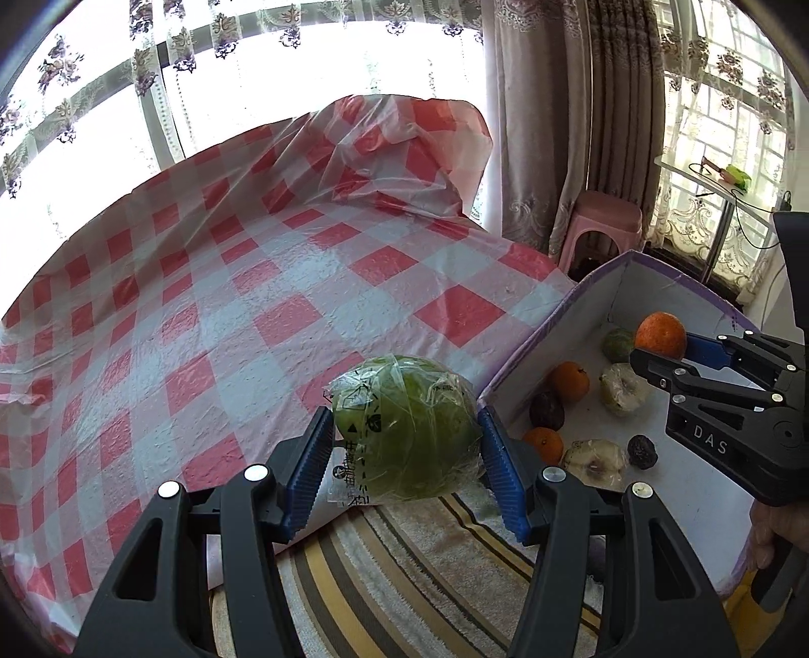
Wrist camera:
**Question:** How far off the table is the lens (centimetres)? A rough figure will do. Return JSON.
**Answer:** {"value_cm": 17}

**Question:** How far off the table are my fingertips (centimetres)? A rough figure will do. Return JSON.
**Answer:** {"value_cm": 6}

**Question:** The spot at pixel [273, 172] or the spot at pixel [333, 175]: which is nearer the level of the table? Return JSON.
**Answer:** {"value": "spot at pixel [333, 175]"}

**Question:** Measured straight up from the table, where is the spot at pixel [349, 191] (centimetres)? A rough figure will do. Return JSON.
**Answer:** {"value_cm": 2}

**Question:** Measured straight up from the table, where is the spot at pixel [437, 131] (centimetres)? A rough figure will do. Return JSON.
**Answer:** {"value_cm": 11}

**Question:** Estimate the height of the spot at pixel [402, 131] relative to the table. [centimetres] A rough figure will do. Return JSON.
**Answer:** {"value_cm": 12}

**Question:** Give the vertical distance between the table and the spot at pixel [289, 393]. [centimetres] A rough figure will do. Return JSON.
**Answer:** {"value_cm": 0}

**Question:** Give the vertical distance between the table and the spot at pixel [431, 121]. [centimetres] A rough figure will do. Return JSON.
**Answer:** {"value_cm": 12}

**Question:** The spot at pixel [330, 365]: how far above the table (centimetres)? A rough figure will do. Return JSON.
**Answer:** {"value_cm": 0}

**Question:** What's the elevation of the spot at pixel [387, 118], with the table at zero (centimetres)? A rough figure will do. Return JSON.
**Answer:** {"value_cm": 13}

